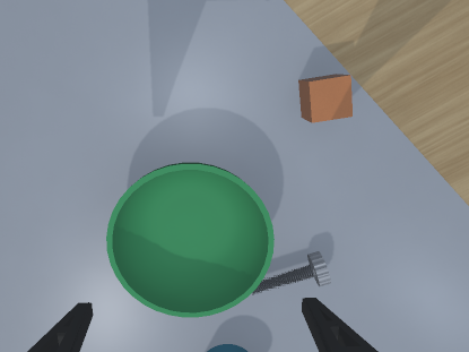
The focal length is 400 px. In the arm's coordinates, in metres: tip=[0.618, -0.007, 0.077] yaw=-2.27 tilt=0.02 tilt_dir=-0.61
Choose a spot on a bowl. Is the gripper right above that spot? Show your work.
Bowl: pixel (190, 240)
Where the gripper would land: (195, 225)
Gap right in the image ≈ -0.002 m
Gap up in the image ≈ -0.010 m
Image right, in the arm's axes = (cos(yaw), sin(yaw)) = (cos(-2.27), sin(-2.27)) = (-0.644, -0.765)
Image up, in the arm's axes = (-sin(yaw), cos(yaw)) = (0.765, -0.644)
Move = gap right × image right + gap up × image up = -0.002 × (-0.644, -0.765) + (-0.010) × (0.765, -0.644) = (-0.006, 0.008) m
New position = tip + move = (0.618, -0.007) + (-0.006, 0.008) = (0.612, 0.001) m
Length of the move = √((-0.006)² + 0.008²) = 0.010 m
Lined up (within 0.02 m)? 0.010 < 0.02, so yes
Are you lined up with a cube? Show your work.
Cube: pixel (326, 97)
Where the gripper would land: (195, 225)
Gap right in the image ≈ 0.065 m
Gap up in the image ≈ 0.072 m
Image right, in the arm's axes = (cos(yaw), sin(yaw)) = (cos(-2.27), sin(-2.27)) = (-0.644, -0.765)
Image up, in the arm's axes = (-sin(yaw), cos(yaw)) = (0.765, -0.644)
Move = gap right × image right + gap up × image up = 0.065 × (-0.644, -0.765) + 0.072 × (0.765, -0.644) = (0.013, -0.096) m
New position = tip + move = (0.618, -0.007) + (0.013, -0.096) = (0.631, -0.103) m
Length of the move = √(0.013² + (-0.096)²) = 0.097 m
Lined up (within 0.02 m)? 0.097 ≥ 0.02, so no
